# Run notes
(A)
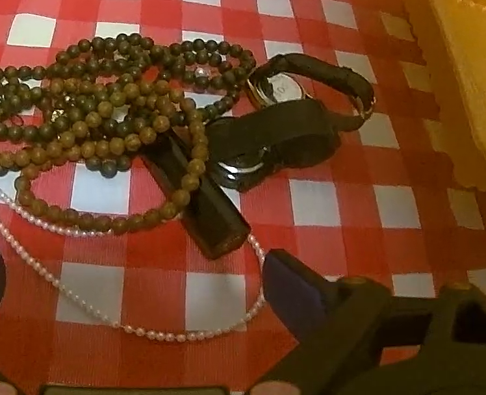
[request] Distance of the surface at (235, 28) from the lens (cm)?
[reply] 31.4
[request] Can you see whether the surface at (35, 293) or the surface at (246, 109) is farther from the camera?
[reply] surface at (246, 109)
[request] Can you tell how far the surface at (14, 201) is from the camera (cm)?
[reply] 21.1
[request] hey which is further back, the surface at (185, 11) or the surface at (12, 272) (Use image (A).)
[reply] surface at (185, 11)
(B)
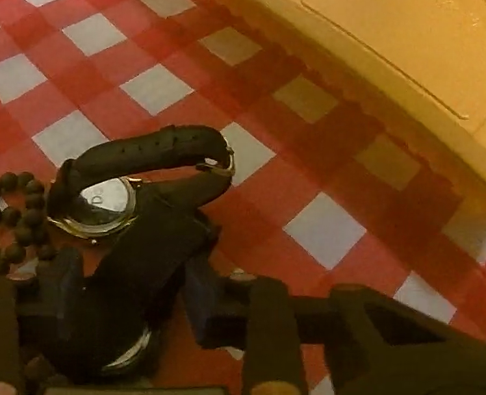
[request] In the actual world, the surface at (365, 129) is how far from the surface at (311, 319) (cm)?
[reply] 15.8
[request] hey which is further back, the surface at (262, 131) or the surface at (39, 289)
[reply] surface at (262, 131)
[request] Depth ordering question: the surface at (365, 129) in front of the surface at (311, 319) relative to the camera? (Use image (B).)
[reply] no
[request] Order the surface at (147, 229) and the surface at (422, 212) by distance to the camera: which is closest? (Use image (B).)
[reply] surface at (147, 229)
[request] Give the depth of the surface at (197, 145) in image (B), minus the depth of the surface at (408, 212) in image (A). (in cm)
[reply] -11.1
